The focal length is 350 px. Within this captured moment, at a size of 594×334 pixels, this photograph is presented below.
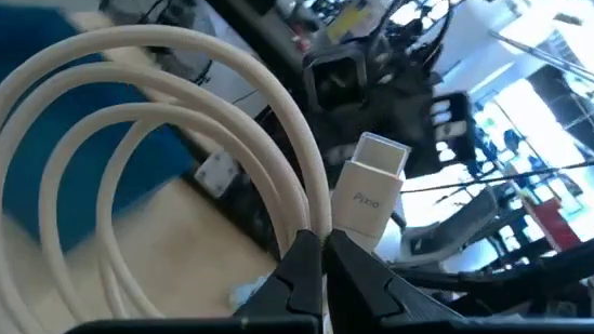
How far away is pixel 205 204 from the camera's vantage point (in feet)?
1.70

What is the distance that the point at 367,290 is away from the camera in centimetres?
6.8

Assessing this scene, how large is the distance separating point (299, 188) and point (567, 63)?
5314 millimetres

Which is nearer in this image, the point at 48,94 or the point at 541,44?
the point at 48,94

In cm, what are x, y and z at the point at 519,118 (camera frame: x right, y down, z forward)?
(281.3, -61.1, 449.3)

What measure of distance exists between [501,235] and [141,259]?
4.66 metres

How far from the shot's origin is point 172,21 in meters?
1.75

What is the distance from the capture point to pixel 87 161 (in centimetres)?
41.1

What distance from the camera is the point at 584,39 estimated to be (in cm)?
407.0

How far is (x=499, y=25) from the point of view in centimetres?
440.8

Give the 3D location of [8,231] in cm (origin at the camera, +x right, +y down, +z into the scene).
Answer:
(-26.3, 5.9, 30.7)

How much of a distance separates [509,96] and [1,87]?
5318mm

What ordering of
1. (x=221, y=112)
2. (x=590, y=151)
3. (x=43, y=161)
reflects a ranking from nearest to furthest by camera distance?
(x=221, y=112)
(x=43, y=161)
(x=590, y=151)

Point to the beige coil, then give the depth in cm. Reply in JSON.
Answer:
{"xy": [301, 217], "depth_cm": 11.0}

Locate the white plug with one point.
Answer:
(365,195)

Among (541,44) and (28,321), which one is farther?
(541,44)

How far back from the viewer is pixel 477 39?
4532 millimetres

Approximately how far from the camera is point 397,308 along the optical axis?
0.06 metres

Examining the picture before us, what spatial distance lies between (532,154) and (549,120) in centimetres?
43.4
